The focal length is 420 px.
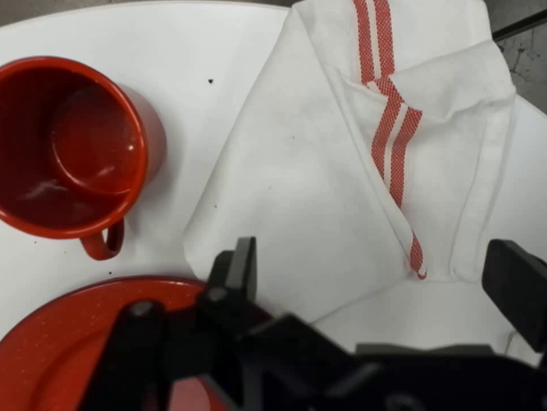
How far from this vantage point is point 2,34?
28.5 cm

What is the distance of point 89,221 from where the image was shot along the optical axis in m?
0.239

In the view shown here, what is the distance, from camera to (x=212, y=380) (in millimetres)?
115

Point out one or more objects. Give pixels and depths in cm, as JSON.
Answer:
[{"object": "red plate", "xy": [67, 320], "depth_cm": 29.5}]

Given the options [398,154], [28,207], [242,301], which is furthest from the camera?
[398,154]

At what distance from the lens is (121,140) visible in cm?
29.6

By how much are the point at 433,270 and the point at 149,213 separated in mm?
218

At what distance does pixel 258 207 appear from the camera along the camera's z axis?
0.975 ft

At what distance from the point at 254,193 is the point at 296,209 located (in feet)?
0.104

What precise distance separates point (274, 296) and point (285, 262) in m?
0.029

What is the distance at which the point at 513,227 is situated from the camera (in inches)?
12.39

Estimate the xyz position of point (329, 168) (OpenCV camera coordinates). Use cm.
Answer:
(3.8, -2.5, 28.1)

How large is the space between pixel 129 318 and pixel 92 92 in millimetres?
229

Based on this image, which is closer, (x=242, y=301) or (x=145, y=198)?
(x=242, y=301)

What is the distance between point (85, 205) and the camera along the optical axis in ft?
0.912

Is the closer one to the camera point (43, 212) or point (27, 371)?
point (43, 212)

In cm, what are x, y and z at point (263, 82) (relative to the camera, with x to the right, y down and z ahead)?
(-0.6, -7.9, 27.1)

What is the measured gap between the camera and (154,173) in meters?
0.270
